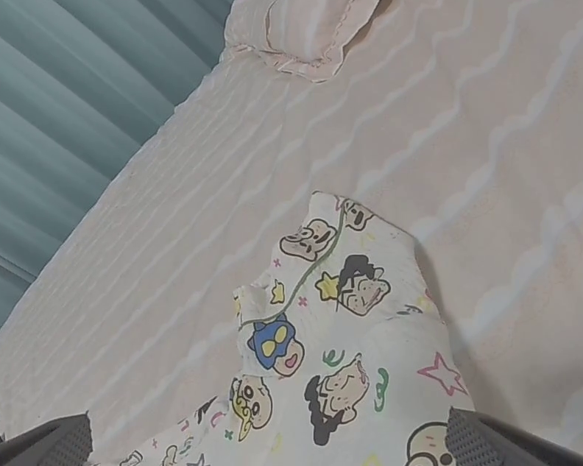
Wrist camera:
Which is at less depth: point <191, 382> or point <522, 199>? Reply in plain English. Comparing how far point <191, 382> and point <522, 199> are from the camera, the nearer is point <522, 199>.
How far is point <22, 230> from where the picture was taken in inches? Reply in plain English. Measured from the camera, point <22, 230> is 55.1 inches away.
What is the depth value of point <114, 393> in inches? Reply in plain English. Point <114, 393> appears at a camera distance of 16.4 inches.
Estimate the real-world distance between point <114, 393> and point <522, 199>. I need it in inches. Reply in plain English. The 3D distance between point <114, 393> and point <522, 199> comes to 18.3 inches.
